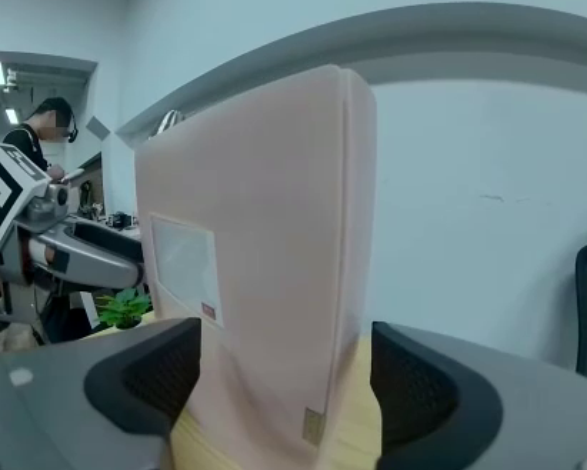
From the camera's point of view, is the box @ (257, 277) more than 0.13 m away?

No.

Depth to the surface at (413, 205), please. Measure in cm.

The distance between the lens and the surface at (413, 205) is 60.8 cm.

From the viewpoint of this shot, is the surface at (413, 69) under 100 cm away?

Yes.

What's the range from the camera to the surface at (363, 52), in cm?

The surface at (363, 52) has a depth from the camera of 55.2 cm.

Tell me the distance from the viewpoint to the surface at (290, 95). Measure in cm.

Relative to the camera, the surface at (290, 95) sits at a depth of 5.8 cm.

